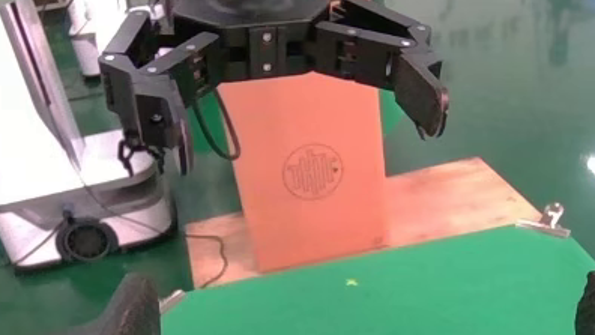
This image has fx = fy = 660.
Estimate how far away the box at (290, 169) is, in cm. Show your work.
Actual size ≈ 34.9 cm
Edge pixels: (236, 179), (382, 153)
Size in the image = √((382 - 236)² + (179 - 153)²) = 148 px
Distance from the camera = focal length × actual size / size in the image = 660 × 34.9 / 148 = 155.6 cm
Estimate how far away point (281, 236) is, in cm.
163.2
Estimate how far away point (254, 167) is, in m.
1.517
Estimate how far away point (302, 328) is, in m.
0.753
